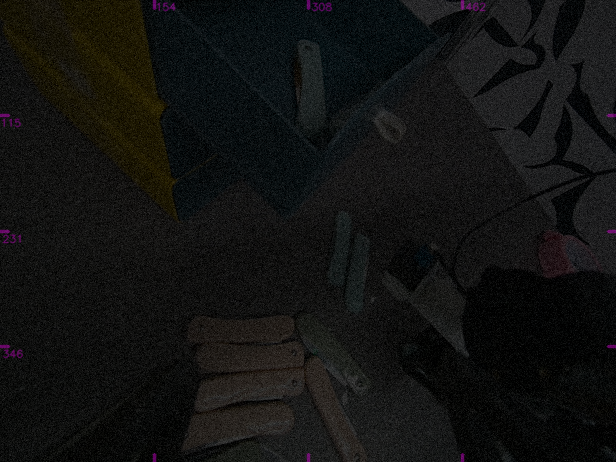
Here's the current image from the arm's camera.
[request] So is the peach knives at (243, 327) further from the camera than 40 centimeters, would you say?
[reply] No
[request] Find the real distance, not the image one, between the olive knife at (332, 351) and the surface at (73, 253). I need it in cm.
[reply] 26.0 centimeters
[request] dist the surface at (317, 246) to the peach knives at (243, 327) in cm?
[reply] 12.7 centimeters
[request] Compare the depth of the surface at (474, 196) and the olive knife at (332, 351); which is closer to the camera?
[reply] The olive knife at (332, 351)
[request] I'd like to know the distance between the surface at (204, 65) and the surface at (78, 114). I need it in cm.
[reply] 21.9 centimeters
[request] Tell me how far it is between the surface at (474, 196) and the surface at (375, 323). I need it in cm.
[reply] 34.8 centimeters
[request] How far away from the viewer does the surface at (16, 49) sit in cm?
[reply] 23.6 centimeters
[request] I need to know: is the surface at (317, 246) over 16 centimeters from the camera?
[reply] Yes
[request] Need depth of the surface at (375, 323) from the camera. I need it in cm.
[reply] 31.3 centimeters
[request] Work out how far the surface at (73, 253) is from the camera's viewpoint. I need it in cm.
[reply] 24.1 centimeters
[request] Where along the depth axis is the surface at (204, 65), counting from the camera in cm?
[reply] 11.2 centimeters
